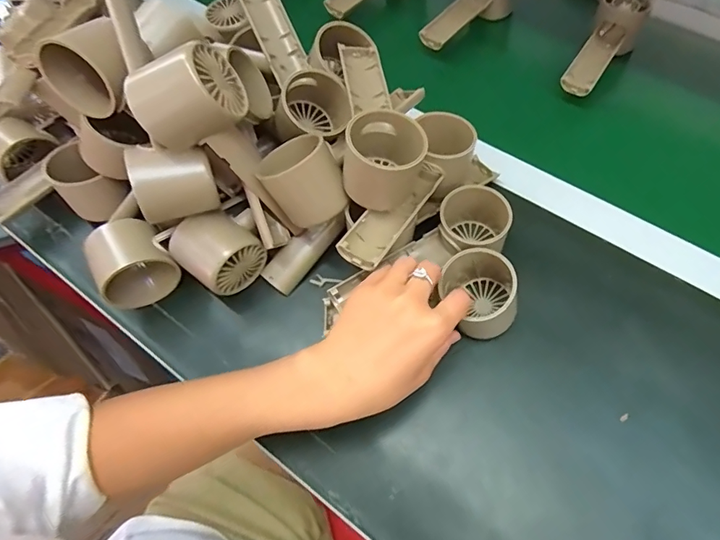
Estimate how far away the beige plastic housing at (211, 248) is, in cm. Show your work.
Edge pixels: (180, 221), (253, 282)
Actual size ≈ 8.0 cm
Apparent size = √((253 - 180)² + (282 - 221)²) = 95 px
Focal length ≈ 440 px
Depth = focal length × actual size / apparent size = 440 × 8.0 / 95 = 37.1 cm
